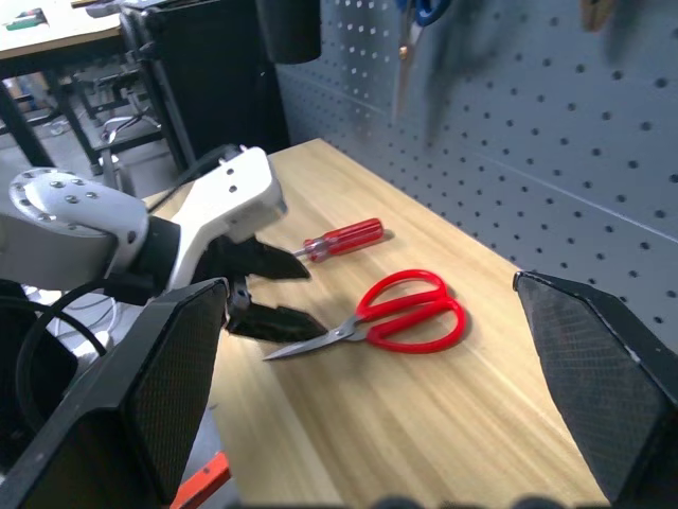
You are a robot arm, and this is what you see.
Q1. i need the depth for pixel column 603, row 309
Options: 75 mm | 105 mm
A1. 75 mm

Q2. From the camera's point of view, is pixel column 78, row 274 or pixel column 381, row 443 farther away?
Options: pixel column 78, row 274 | pixel column 381, row 443
A2. pixel column 381, row 443

Q3. Pixel column 390, row 286 vs pixel column 152, row 268: how much deeper into the scene is the first?
Options: 142 mm | 253 mm
A3. 142 mm

Q4. Range to pixel column 469, row 340?
Options: 324 mm | 626 mm
A4. 324 mm

Q5. How far does pixel column 373, row 451 lie from the point of view of this shot?
Options: 26 mm | 122 mm | 56 mm | 267 mm
A5. 267 mm

